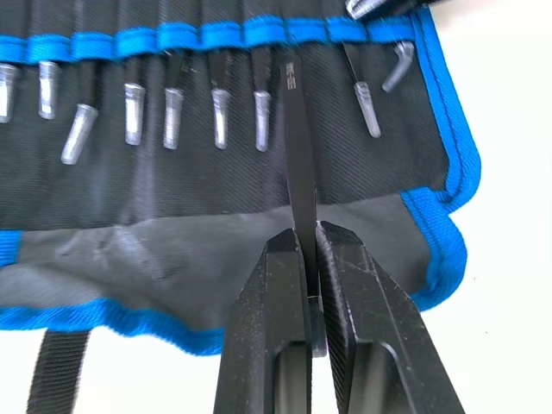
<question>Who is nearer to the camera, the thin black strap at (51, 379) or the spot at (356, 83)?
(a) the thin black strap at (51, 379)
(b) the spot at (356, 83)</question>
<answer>(a) the thin black strap at (51, 379)</answer>
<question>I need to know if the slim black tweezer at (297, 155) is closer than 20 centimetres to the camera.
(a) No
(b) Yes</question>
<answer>(b) Yes</answer>
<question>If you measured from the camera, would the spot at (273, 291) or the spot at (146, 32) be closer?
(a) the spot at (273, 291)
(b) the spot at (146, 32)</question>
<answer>(a) the spot at (273, 291)</answer>
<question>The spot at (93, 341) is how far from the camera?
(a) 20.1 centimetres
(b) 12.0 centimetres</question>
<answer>(b) 12.0 centimetres</answer>
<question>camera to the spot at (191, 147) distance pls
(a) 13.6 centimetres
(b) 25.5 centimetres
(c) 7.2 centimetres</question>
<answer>(a) 13.6 centimetres</answer>
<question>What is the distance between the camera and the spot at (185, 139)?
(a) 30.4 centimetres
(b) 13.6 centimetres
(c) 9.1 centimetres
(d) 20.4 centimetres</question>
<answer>(b) 13.6 centimetres</answer>
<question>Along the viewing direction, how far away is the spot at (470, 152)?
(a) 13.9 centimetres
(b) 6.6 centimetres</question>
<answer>(a) 13.9 centimetres</answer>
